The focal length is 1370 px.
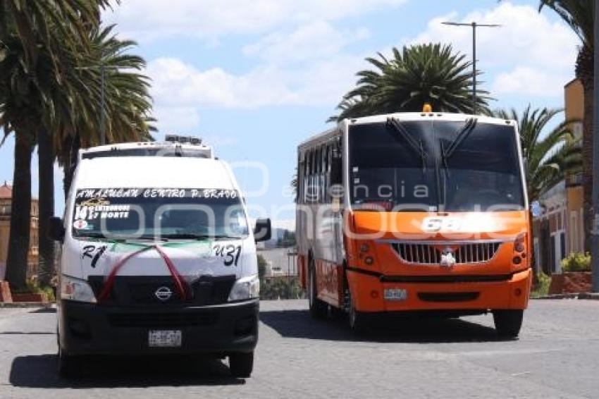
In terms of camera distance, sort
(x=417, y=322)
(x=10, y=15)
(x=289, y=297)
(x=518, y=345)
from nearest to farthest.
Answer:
(x=518, y=345)
(x=417, y=322)
(x=10, y=15)
(x=289, y=297)

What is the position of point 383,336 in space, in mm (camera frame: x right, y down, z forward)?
(1194, 1943, 19438)

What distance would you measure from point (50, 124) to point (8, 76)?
8.20 ft

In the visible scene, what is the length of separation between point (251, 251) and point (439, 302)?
530 centimetres

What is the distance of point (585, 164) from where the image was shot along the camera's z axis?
4128cm

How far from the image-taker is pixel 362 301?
18.5m

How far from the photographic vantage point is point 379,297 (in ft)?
60.0

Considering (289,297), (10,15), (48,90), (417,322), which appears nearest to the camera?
(417,322)

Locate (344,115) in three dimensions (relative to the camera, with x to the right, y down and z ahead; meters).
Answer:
(2.20, -4.08, 66.38)

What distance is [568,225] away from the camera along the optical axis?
68188 mm

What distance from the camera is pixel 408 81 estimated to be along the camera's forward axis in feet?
192

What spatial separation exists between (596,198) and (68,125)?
20.2 meters

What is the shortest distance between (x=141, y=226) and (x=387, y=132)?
20.4ft

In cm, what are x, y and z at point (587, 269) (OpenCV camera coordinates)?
(794, 193, 3781)

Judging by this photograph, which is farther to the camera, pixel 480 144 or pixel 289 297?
pixel 289 297

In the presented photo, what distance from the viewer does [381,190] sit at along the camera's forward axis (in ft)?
62.2

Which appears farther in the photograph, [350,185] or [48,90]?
[48,90]

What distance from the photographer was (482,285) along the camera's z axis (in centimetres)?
1833

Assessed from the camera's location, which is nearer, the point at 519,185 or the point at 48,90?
the point at 519,185

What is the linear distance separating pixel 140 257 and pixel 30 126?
32931 millimetres

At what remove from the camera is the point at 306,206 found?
24375mm

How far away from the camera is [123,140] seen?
173 feet

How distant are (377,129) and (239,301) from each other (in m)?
6.55
